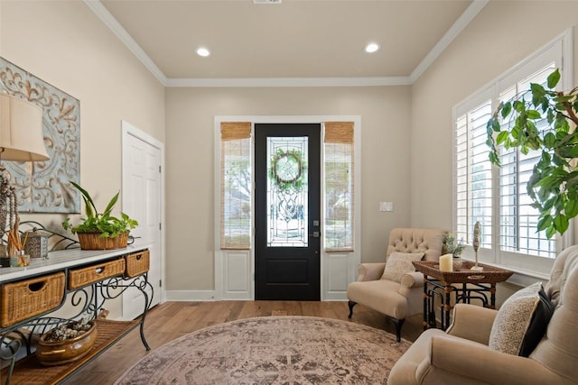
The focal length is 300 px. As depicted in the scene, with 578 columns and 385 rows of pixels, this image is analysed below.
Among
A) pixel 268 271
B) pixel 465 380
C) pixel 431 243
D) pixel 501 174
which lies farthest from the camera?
pixel 268 271

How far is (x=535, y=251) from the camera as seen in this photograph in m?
1.98

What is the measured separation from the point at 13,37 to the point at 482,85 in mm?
3418

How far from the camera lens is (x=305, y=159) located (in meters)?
4.08

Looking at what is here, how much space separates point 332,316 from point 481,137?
2350mm

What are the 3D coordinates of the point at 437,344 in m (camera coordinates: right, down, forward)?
(0.63, 0.64, 1.27)

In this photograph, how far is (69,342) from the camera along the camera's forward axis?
1766mm

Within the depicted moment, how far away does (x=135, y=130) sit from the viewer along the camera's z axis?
330 cm

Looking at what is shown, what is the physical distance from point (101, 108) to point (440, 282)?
3368 mm

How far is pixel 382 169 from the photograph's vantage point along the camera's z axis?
4.06 metres

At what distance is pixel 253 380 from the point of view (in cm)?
208

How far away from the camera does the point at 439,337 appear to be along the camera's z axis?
129 cm

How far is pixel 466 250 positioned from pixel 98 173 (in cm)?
343

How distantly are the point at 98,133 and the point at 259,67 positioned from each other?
1981 mm

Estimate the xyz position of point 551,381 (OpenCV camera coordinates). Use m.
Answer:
(0.96, 0.70, 1.11)

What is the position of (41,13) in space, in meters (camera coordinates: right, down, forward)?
(-1.69, -1.22, 2.05)

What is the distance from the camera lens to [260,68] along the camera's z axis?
3773mm

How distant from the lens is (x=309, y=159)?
4.07m

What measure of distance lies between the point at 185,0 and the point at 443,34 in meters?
2.49

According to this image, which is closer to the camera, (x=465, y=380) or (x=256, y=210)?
(x=465, y=380)

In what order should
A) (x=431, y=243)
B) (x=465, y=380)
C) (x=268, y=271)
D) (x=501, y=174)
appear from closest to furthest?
1. (x=465, y=380)
2. (x=501, y=174)
3. (x=431, y=243)
4. (x=268, y=271)

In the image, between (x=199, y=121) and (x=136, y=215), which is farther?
(x=199, y=121)

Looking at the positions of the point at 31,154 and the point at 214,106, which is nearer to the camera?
the point at 31,154
